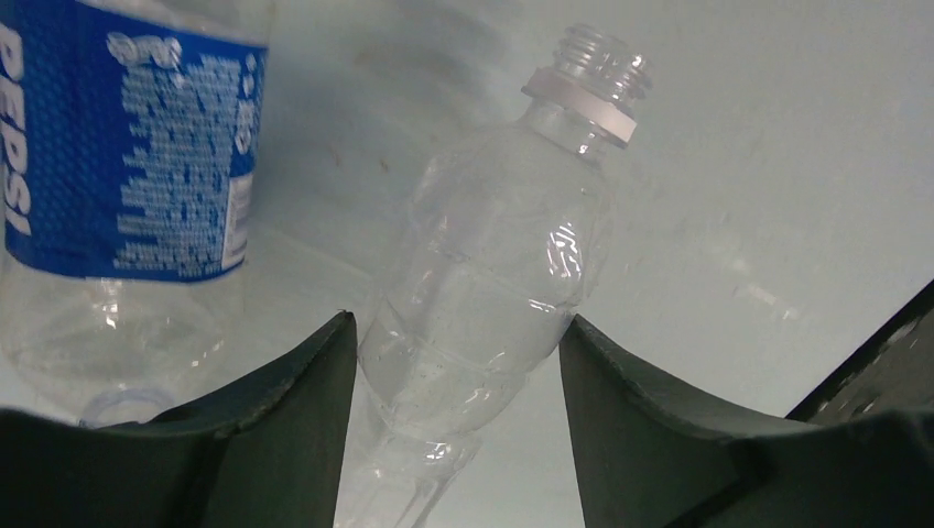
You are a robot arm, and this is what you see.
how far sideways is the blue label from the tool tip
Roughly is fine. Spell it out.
left by eight centimetres
